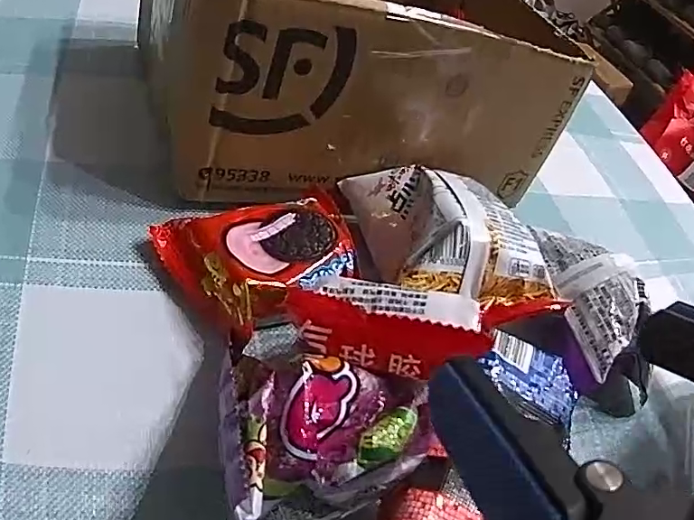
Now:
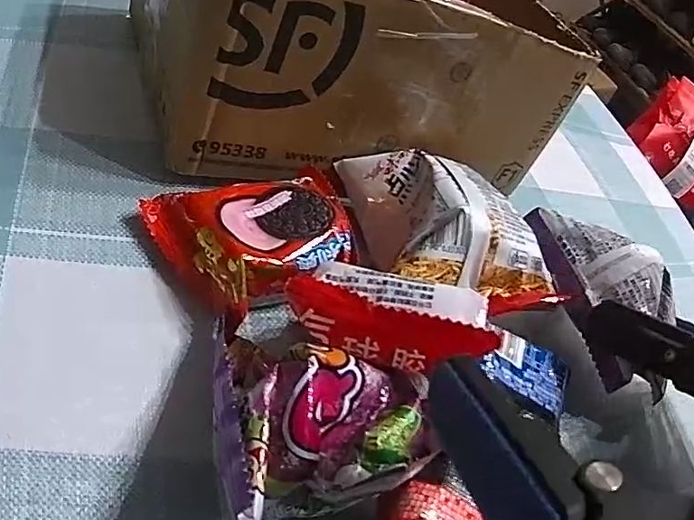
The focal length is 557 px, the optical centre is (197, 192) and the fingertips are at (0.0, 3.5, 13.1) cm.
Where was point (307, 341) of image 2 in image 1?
[305, 352]
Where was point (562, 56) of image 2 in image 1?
[558, 63]
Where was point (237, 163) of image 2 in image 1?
[242, 188]
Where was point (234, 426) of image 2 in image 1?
[235, 431]
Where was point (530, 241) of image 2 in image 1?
[532, 249]
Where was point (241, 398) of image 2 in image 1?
[243, 406]
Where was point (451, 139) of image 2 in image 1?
[454, 151]
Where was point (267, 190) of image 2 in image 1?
[271, 212]
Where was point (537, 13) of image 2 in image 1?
[533, 22]
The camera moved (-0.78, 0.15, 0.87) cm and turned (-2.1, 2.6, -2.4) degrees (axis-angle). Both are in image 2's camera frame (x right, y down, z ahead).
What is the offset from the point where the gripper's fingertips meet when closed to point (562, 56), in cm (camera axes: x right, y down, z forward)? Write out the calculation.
Match in image 1: (558, 63)
Lens distortion: too large to triangulate
Estimated depth ≈ 20.4 cm
Right of the camera ≈ 16.3 cm
Down from the camera ≈ -6.1 cm
From the fingertips = (right, down, depth) - fingertips = (16.3, -6.1, 20.4) - (0.0, 3.5, 13.1) = (16.3, -9.6, 7.3) cm
Would the fingertips close on that exact spot? no
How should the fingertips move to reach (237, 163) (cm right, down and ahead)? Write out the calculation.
Match in image 1: (242, 188)
Lens distortion: small
Corrected for the turn = (242, 188) rotated by (2.1, -2.6, 2.4) degrees = (217, 169)
Disparity in x = 217 - 237 = -20 px
Pixels from centre = 217 - 197 = 20 px
Depth = (focal length * move right - pixels from centre * move ahead) / disparity = (557 * (-0.78) - 20 * 0.87) / (-20) = (-434.46 - 17.4) / (-20) = -451.86 / (-20) = 22.6 cm
Right of the camera = (x - centre x) * depth / focal length = (237 - 197) * 22.6 / 557 = 1.6 cm
Down from the camera = (y - centre y) * depth / focal length = (163 - 192) * 22.6 / 557 = -1.2 cm
From the fingertips = (right, down, depth) - fingertips = (1.6, -1.2, 22.6) - (0.0, 3.5, 13.1) = (1.6, -4.7, 9.5) cm
Would the fingertips close on that exact spot? no
